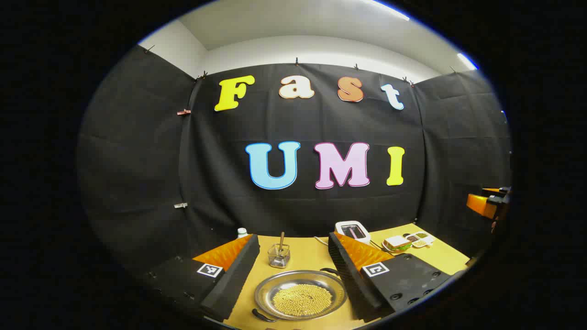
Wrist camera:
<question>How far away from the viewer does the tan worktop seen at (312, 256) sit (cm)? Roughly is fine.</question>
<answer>About 60 centimetres.</answer>
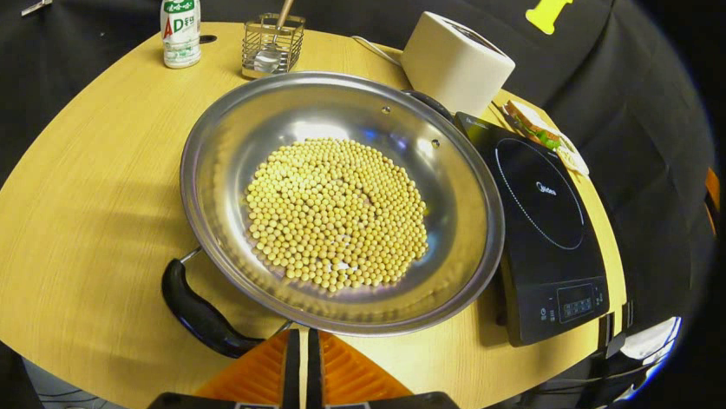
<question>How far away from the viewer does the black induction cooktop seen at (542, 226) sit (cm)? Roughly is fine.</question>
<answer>About 29 centimetres.</answer>
